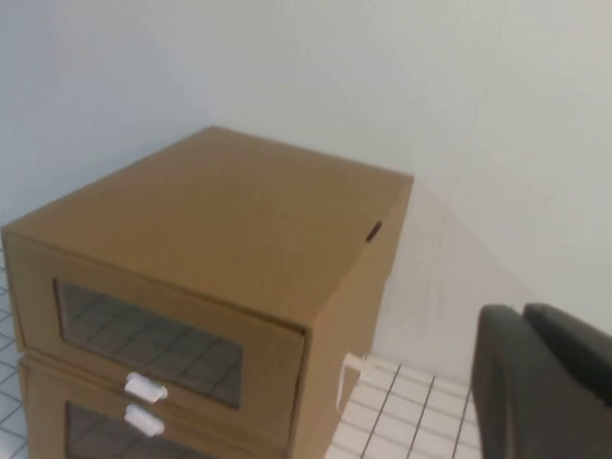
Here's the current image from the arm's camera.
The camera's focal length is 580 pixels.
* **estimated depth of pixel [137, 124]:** 30.4in
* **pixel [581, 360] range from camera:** 3.6in
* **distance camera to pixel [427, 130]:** 25.2in
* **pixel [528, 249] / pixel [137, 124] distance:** 20.3in
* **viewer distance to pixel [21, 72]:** 31.5in
